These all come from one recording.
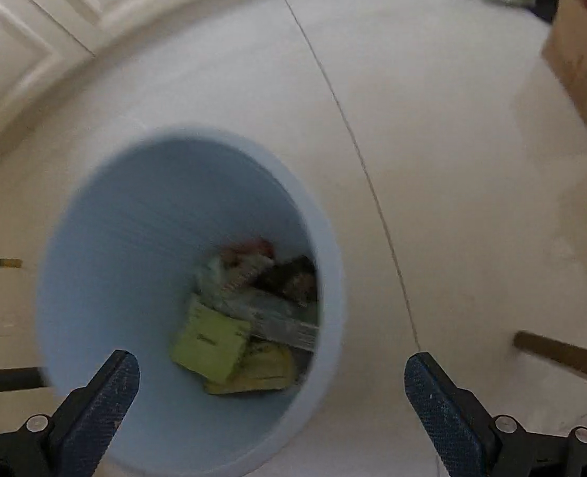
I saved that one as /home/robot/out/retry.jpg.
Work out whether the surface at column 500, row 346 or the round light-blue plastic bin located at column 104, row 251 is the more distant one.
surface at column 500, row 346
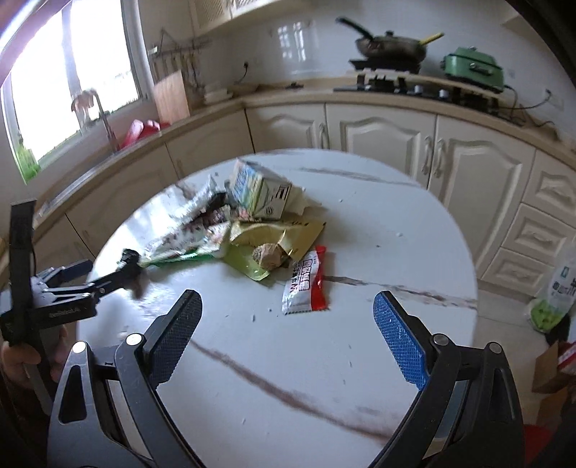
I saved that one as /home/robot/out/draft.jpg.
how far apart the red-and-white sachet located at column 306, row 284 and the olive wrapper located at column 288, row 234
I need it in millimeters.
56
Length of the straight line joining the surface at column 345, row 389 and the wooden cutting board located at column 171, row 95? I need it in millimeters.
1164
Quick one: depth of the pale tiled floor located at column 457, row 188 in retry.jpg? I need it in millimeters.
426
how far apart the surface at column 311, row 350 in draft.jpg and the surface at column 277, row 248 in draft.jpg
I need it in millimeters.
103
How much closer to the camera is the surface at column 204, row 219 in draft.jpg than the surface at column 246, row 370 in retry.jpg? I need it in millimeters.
49
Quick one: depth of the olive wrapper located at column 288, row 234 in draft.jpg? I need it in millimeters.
228
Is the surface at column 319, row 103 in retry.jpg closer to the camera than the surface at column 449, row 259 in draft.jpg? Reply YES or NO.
NO
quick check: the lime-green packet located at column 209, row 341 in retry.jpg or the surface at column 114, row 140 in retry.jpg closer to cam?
lime-green packet located at column 209, row 341 in retry.jpg
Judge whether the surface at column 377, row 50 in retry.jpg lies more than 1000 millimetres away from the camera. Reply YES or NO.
NO
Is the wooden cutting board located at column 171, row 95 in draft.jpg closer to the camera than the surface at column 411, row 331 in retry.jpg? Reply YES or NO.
NO
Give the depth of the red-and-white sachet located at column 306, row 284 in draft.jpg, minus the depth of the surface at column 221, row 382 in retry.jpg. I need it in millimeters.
-129
